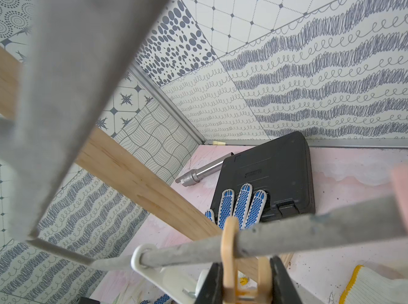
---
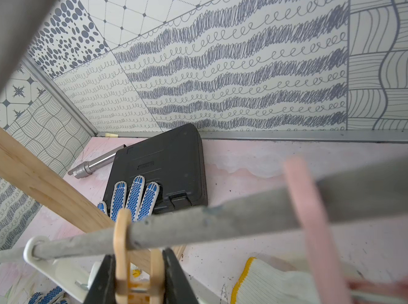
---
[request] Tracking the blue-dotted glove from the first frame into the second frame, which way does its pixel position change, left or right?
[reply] Left.
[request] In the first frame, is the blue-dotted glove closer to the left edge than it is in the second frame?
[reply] No.
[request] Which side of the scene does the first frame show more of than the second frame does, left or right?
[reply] Left.
